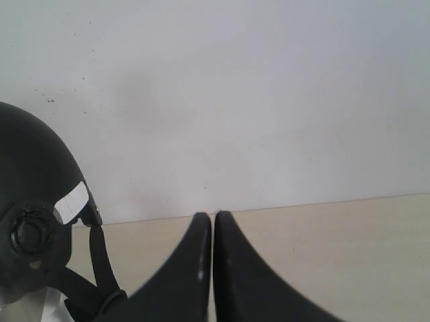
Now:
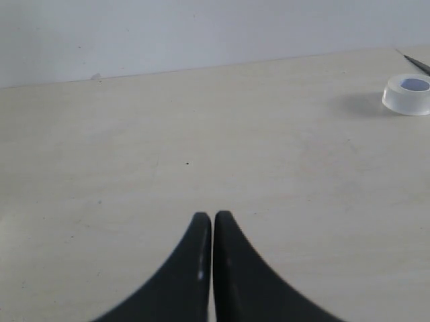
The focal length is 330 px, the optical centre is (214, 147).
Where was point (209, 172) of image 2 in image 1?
out of view
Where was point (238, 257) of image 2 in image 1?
on the gripper
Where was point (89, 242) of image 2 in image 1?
out of view
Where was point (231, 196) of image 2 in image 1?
out of view
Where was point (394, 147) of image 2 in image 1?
out of view
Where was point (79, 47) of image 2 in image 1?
[204, 192]
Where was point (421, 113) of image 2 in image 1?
out of view
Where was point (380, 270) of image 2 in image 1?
out of view
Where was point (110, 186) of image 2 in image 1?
out of view
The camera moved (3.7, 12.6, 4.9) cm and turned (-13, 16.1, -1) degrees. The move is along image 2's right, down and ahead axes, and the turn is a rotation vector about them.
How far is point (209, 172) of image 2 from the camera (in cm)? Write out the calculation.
Same point in image 1: out of view, so can't triangulate
Depth by eye ≈ 41.2 cm
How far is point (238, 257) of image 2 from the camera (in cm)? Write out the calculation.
Same point in image 1: it moves with the camera, so can't triangulate
Depth by eye ≈ 8.5 cm
